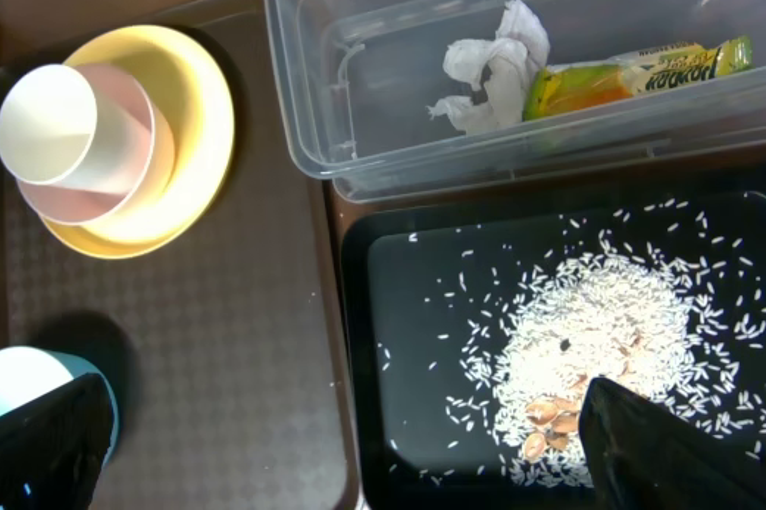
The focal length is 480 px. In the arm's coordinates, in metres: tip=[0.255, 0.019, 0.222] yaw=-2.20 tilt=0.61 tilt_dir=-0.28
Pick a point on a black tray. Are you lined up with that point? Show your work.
Black tray: at (418, 304)
Going straight down, the gripper lands at: (421, 345)
Offset right in the picture ≈ -0.002 m
Offset up in the picture ≈ 0.027 m
Picture right, in the arm's axes = (cos(yaw), sin(yaw)) = (cos(-2.20), sin(-2.20)) = (-0.589, -0.808)
Picture up, in the arm's axes = (-sin(yaw), cos(yaw)) = (0.808, -0.589)
Move = offset right × picture right + offset up × picture up = -0.002 × (-0.589, -0.808) + 0.027 × (0.808, -0.589) = (0.023, -0.014) m
New position = tip + move = (0.255, 0.019) + (0.023, -0.014) = (0.278, 0.005) m
Length of the move = √(0.023² + (-0.014)²) = 0.027 m
Lined up (within 0.02 m)? 0.027 ≥ 0.02, so no
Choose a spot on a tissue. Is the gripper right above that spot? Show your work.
Tissue: at (496, 68)
Going straight down, the gripper lands at: (421, 345)
Offset right in the picture ≈ 0.049 m
Offset up in the picture ≈ 0.168 m
Picture right, in the arm's axes = (cos(yaw), sin(yaw)) = (cos(-2.20), sin(-2.20)) = (-0.589, -0.808)
Picture up, in the arm's axes = (-sin(yaw), cos(yaw)) = (0.808, -0.589)
Move = offset right × picture right + offset up × picture up = 0.049 × (-0.589, -0.808) + 0.168 × (0.808, -0.589) = (0.107, -0.139) m
New position = tip + move = (0.255, 0.019) + (0.107, -0.139) = (0.362, -0.120) m
Length of the move = √(0.107² + (-0.139)²) = 0.175 m
Lined up (within 0.02 m)? 0.175 ≥ 0.02, so no
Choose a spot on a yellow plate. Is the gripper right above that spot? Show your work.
Yellow plate: at (190, 174)
Going straight down, the gripper lands at: (421, 345)
Offset right in the picture ≈ -0.172 m
Offset up in the picture ≈ 0.124 m
Picture right, in the arm's axes = (cos(yaw), sin(yaw)) = (cos(-2.20), sin(-2.20)) = (-0.589, -0.808)
Picture up, in the arm's axes = (-sin(yaw), cos(yaw)) = (0.808, -0.589)
Move = offset right × picture right + offset up × picture up = -0.172 × (-0.589, -0.808) + 0.124 × (0.808, -0.589) = (0.201, 0.066) m
New position = tip + move = (0.255, 0.019) + (0.201, 0.066) = (0.456, 0.085) m
Length of the move = √(0.201² + 0.066²) = 0.212 m
Lined up (within 0.02 m)? 0.212 ≥ 0.02, so no
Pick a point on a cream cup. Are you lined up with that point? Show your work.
Cream cup: at (72, 128)
Going straight down, the gripper lands at: (421, 345)
Offset right in the picture ≈ -0.207 m
Offset up in the picture ≈ 0.133 m
Picture right, in the arm's axes = (cos(yaw), sin(yaw)) = (cos(-2.20), sin(-2.20)) = (-0.589, -0.808)
Picture up, in the arm's axes = (-sin(yaw), cos(yaw)) = (0.808, -0.589)
Move = offset right × picture right + offset up × picture up = -0.207 × (-0.589, -0.808) + 0.133 × (0.808, -0.589) = (0.229, 0.089) m
New position = tip + move = (0.255, 0.019) + (0.229, 0.089) = (0.484, 0.108) m
Length of the move = √(0.229² + 0.089²) = 0.246 m
Lined up (within 0.02 m)? 0.246 ≥ 0.02, so no
